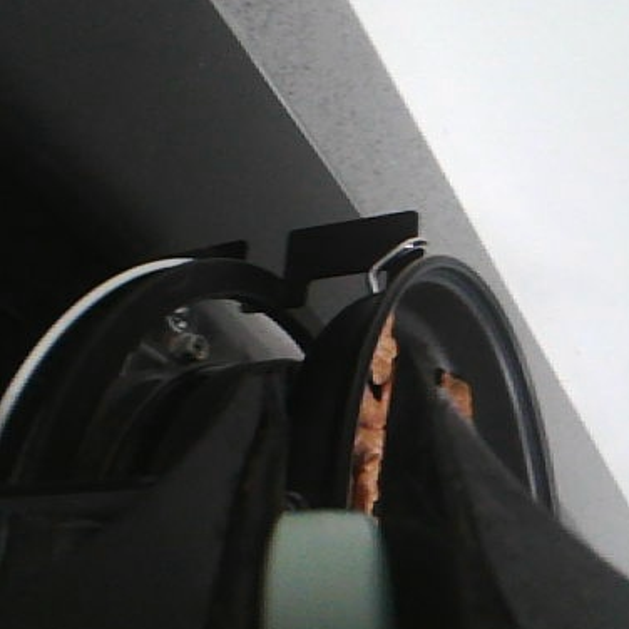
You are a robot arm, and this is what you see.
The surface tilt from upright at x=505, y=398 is 38 deg.
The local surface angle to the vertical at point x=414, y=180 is 90 deg.
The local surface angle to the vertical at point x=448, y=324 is 31 deg.
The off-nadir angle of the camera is 60 deg.
